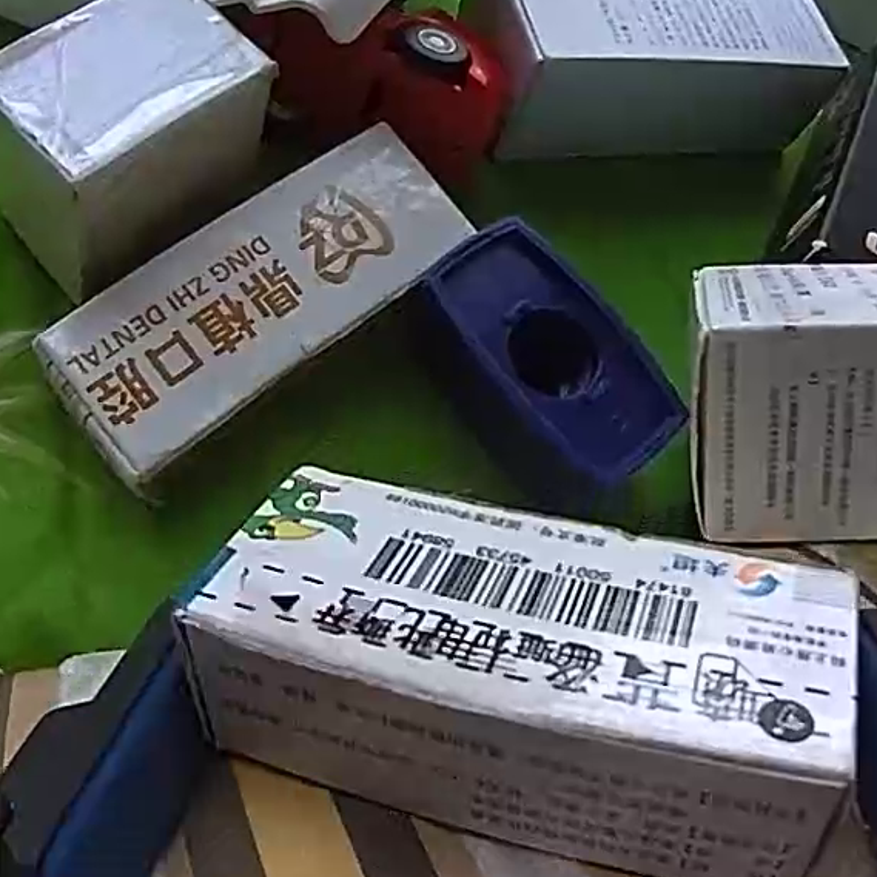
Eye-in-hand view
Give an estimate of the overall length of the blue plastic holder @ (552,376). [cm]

5.0 cm.

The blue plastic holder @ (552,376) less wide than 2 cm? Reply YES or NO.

NO.

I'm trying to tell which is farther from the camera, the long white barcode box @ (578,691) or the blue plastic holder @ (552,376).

The blue plastic holder.

